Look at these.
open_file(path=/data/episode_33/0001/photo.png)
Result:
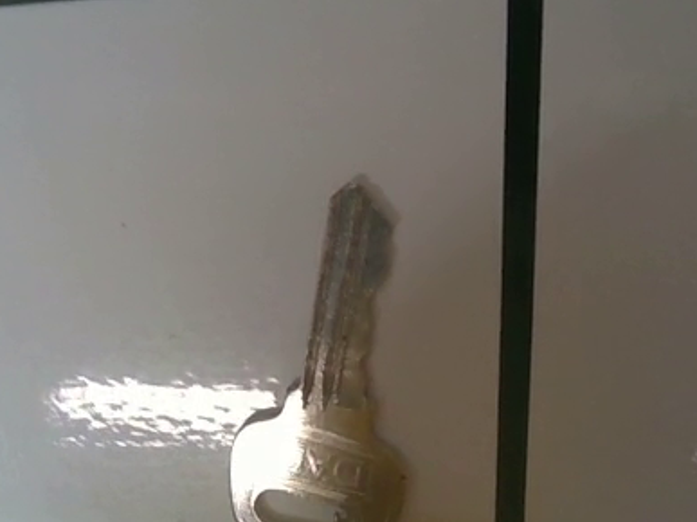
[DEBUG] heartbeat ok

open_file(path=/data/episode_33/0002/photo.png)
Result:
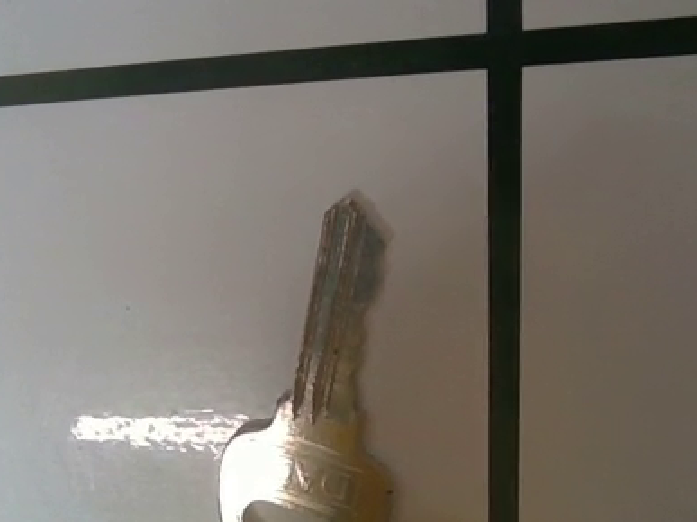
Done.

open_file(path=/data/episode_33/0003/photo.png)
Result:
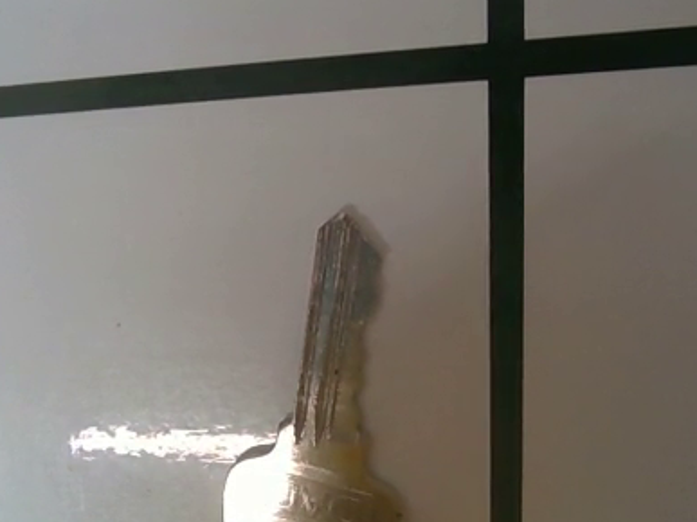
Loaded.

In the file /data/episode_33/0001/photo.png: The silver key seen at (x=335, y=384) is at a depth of 9.5 centimetres.
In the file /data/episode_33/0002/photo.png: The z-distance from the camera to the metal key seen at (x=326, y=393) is 9.6 centimetres.
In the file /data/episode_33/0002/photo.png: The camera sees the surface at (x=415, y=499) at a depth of 9.7 centimetres.
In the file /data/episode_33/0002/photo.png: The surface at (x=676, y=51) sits 8.1 centimetres from the camera.
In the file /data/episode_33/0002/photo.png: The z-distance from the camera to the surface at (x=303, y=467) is 9.9 centimetres.
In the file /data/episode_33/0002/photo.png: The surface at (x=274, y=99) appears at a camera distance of 9.0 centimetres.
